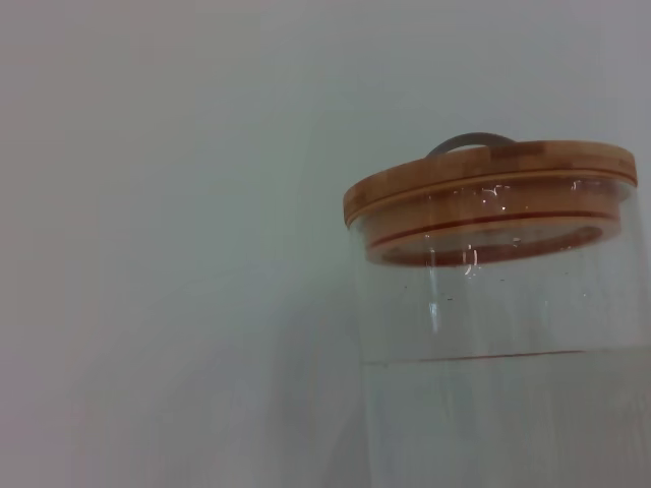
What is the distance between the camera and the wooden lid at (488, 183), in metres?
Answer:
0.268
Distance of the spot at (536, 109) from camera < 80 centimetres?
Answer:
yes
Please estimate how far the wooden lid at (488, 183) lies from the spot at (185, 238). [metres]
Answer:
0.230
